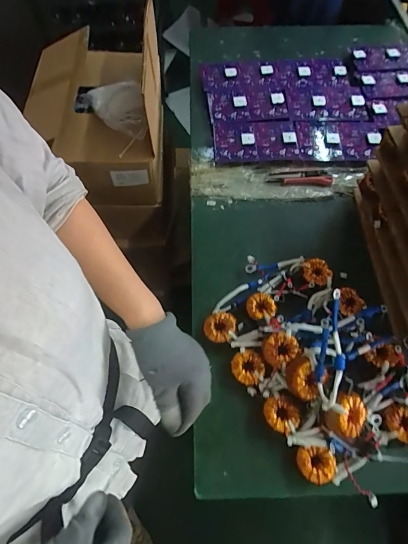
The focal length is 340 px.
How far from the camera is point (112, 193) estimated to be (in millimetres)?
892

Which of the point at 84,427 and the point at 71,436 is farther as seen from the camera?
the point at 84,427

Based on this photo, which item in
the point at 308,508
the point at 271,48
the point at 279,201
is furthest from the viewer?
the point at 308,508

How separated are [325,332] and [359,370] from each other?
12.4 centimetres

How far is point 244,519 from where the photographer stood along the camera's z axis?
1155mm

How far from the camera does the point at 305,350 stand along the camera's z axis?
543 mm

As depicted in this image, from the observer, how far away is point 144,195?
0.902 meters

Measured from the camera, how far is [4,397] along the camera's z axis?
21.3 centimetres

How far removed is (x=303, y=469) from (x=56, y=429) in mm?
392

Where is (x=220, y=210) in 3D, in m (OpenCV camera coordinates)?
(0.037, -0.141, 0.784)

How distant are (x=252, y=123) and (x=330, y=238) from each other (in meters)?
0.359

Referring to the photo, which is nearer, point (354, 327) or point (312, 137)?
point (354, 327)

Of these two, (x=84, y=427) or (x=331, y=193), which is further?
(x=331, y=193)

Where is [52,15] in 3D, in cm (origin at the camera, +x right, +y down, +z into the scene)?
(-71.1, -120.2, 161.6)

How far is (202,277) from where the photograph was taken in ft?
2.205

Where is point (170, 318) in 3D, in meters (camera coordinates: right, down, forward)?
(-0.040, 0.055, 0.405)

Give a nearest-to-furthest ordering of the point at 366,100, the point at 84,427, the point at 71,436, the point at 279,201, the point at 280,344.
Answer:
1. the point at 71,436
2. the point at 84,427
3. the point at 280,344
4. the point at 279,201
5. the point at 366,100

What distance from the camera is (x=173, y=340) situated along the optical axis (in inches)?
15.20

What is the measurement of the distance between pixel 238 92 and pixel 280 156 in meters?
0.244

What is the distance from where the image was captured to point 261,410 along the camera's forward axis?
0.576 meters

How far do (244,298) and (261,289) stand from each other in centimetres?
3.6

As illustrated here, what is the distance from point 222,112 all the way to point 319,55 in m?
0.400

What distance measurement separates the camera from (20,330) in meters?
0.220
